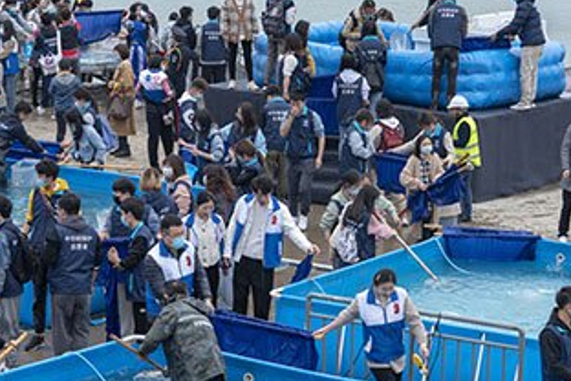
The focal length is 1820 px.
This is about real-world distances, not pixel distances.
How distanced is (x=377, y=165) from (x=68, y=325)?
6.02 meters

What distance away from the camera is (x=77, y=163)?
871 inches

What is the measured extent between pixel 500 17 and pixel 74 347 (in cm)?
1473

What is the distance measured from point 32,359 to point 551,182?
1021 cm

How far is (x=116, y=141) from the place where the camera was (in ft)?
75.5

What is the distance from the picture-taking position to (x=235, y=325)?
14874 millimetres

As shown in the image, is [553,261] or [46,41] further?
[46,41]

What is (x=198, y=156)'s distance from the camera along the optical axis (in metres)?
20.3

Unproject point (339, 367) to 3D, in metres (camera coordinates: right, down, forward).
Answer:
(0.45, 1.49, 15.30)

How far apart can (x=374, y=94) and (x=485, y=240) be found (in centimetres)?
432

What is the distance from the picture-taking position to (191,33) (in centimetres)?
2687

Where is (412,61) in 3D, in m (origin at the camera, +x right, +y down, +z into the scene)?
(1.60, -1.62, 22.90)

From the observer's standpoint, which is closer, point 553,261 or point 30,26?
point 553,261

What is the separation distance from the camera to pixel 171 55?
1014 inches

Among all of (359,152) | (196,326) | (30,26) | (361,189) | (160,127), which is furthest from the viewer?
(30,26)

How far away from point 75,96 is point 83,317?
278 inches

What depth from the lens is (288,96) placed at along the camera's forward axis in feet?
70.6

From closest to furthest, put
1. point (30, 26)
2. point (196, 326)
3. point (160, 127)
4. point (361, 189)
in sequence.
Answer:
point (196, 326), point (361, 189), point (160, 127), point (30, 26)

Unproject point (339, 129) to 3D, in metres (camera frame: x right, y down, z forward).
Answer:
(0.66, -0.75, 22.21)

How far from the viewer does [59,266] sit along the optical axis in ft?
50.7

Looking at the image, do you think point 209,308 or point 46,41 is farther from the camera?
point 46,41

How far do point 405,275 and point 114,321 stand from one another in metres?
3.48

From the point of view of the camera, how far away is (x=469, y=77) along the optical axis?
23.0m
